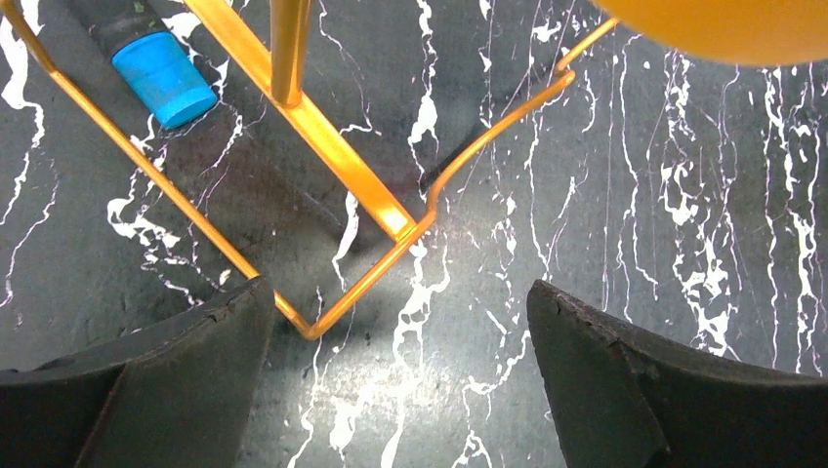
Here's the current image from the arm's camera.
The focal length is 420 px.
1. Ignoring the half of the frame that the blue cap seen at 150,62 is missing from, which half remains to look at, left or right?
left
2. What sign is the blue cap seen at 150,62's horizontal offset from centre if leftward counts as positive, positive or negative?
positive
